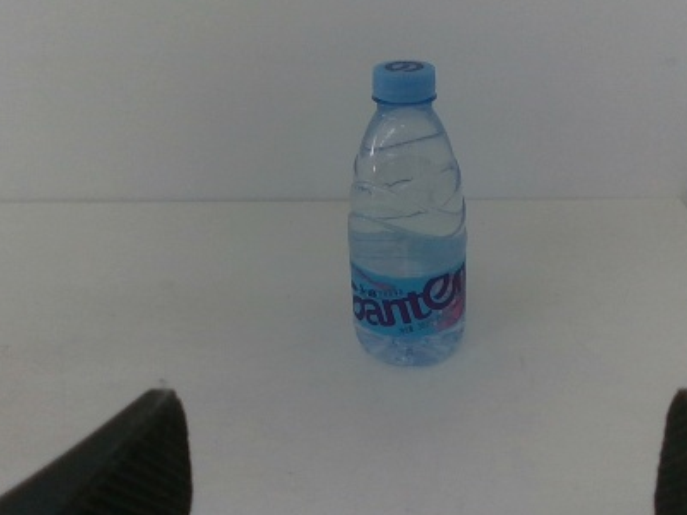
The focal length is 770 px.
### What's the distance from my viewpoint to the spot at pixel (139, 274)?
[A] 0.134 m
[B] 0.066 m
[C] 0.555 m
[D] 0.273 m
[C] 0.555 m

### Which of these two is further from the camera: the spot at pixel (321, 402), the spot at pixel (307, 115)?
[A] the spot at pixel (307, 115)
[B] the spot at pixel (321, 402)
[A] the spot at pixel (307, 115)

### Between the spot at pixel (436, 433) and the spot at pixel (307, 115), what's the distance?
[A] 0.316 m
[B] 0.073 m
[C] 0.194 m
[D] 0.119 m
[A] 0.316 m

